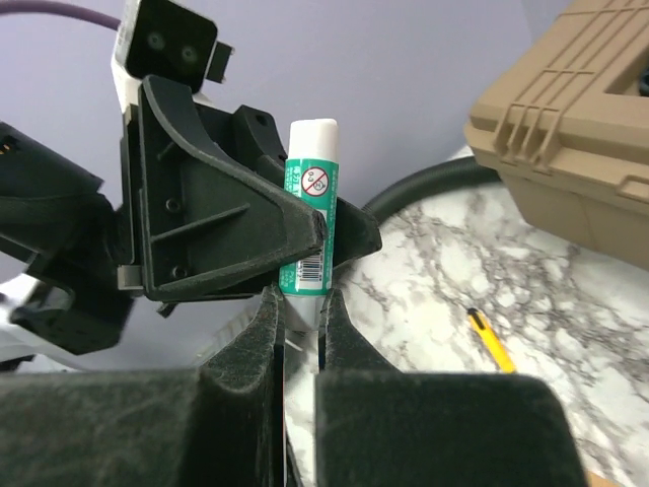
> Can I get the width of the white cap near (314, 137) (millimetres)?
Around 17 millimeters across.
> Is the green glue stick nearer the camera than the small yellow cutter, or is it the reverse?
That's the green glue stick.
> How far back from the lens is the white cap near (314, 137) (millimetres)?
About 136 millimeters.
